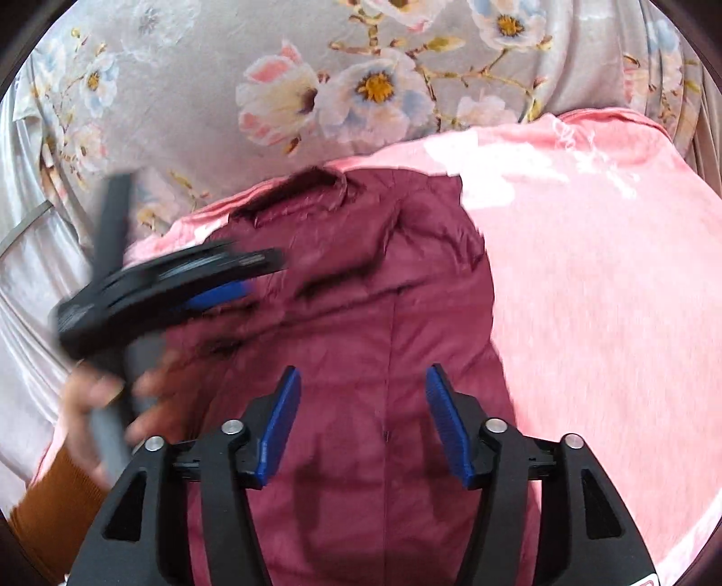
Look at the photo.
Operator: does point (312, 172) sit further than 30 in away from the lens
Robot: No
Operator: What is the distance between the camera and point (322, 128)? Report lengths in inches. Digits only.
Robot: 17.8
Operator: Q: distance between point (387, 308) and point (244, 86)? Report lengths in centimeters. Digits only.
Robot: 46.2
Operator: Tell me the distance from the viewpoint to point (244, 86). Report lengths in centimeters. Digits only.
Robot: 35.0
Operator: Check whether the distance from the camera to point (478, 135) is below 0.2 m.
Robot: No
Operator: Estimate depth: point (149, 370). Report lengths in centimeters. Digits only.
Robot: 12.9
